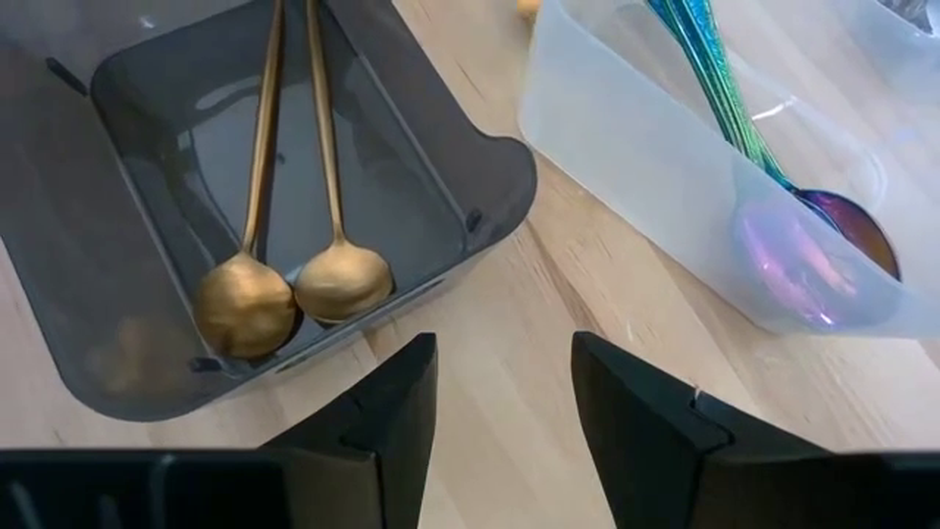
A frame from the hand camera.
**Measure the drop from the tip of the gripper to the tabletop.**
The tips are 3.9 inches up.

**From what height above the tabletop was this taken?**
The camera is at 8.1 inches.

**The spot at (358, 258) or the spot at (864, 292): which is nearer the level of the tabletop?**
The spot at (358, 258) is lower.

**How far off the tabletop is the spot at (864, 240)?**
Its height is 1.7 inches.

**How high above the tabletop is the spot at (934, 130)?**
Its height is 0.0 inches.

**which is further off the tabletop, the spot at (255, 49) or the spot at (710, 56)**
It's the spot at (710, 56).

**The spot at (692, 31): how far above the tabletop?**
It's 1.1 inches up.

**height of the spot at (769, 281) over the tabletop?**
It's 1.1 inches up.

